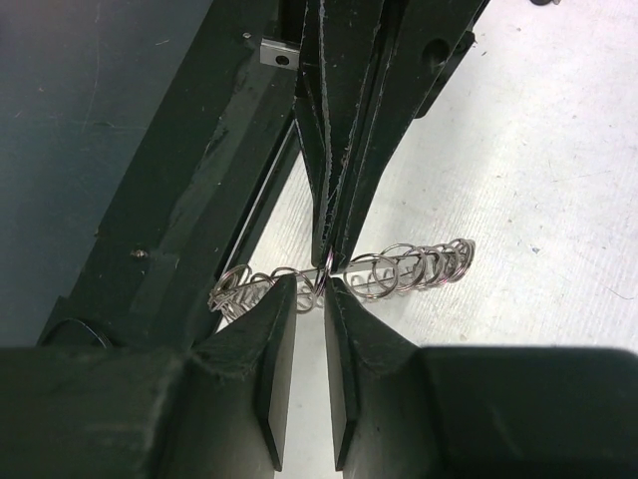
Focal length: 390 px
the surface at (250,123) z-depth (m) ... 0.383
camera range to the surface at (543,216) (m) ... 0.326
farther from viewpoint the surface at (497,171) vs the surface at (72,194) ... surface at (72,194)
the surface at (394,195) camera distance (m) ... 0.348
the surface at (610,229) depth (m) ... 0.316
